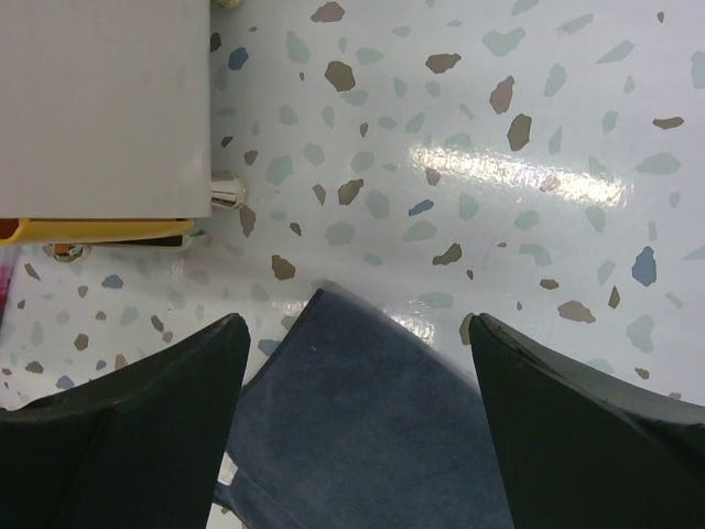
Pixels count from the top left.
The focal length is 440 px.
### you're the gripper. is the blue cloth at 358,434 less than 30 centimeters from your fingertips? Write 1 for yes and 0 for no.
1

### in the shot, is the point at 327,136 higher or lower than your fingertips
higher

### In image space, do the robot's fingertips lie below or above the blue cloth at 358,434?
above

